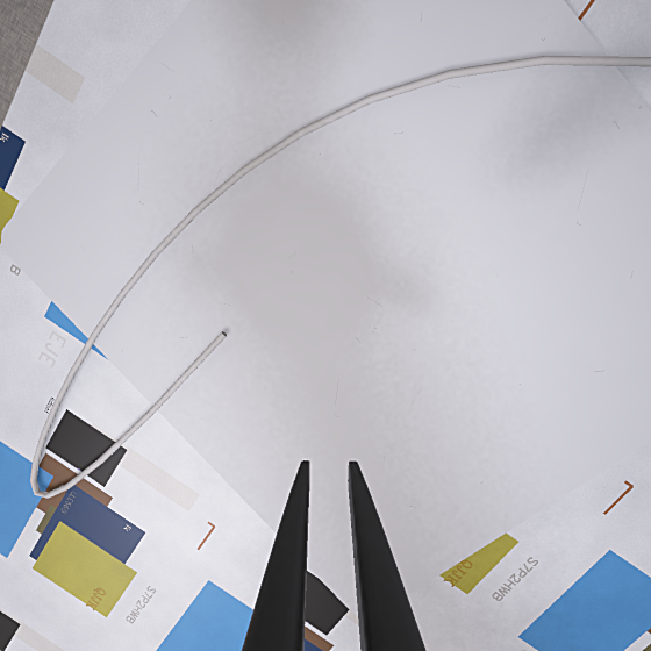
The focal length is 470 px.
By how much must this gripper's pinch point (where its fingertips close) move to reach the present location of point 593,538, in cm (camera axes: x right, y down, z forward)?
(14.9, 7.5, 11.8)

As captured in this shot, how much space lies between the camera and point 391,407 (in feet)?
0.844

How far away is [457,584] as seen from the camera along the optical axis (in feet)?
0.915

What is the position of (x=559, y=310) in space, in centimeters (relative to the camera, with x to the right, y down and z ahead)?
(11.8, -0.7, 23.4)

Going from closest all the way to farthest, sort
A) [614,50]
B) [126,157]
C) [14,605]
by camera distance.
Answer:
[614,50], [126,157], [14,605]

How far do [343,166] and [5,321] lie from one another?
219mm

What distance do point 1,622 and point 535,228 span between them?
43.6 centimetres

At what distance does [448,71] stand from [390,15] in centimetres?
3.7

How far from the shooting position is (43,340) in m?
0.277

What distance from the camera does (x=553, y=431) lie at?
24.9 cm

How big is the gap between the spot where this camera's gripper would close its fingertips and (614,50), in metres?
0.221

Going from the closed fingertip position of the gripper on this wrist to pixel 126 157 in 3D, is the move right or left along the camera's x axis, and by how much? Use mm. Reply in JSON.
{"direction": "left", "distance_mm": 106}

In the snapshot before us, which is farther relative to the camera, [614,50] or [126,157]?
[126,157]

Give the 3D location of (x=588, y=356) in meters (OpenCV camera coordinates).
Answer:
(0.134, 0.016, 0.237)

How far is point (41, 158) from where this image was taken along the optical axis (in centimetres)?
25.2

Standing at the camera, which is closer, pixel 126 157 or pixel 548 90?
pixel 548 90

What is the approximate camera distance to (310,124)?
22.6 cm

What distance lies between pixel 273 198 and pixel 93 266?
0.110 metres

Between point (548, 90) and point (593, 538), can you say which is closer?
point (548, 90)

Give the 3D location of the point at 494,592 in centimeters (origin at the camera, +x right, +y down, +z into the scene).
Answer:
(10.1, 15.9, 27.7)

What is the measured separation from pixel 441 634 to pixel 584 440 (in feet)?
0.497

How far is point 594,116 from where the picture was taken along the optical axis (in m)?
0.213

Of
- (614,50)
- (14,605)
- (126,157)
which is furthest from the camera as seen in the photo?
(14,605)

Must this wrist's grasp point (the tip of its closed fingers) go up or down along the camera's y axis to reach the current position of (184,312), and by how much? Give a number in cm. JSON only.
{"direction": "up", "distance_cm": 5.2}

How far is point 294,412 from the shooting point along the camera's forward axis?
265 mm

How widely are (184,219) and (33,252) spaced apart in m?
0.094

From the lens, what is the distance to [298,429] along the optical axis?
267 mm
